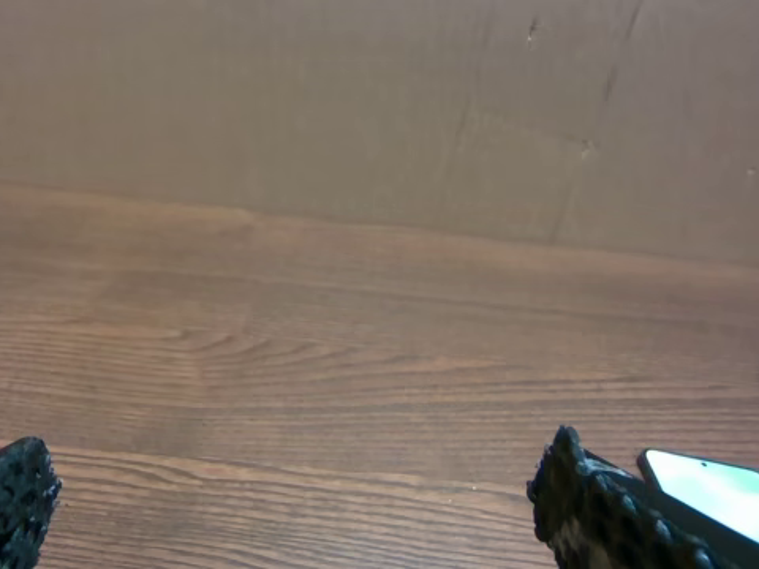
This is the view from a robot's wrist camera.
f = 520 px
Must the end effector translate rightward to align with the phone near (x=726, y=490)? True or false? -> true
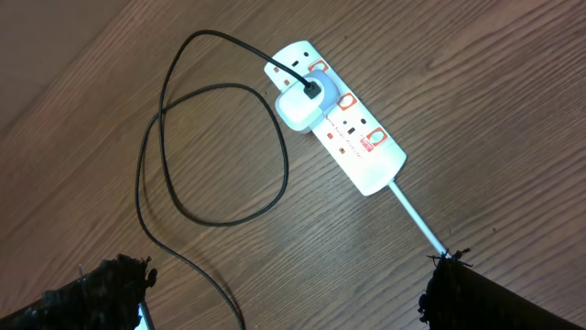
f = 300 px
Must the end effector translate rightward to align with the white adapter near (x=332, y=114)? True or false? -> true
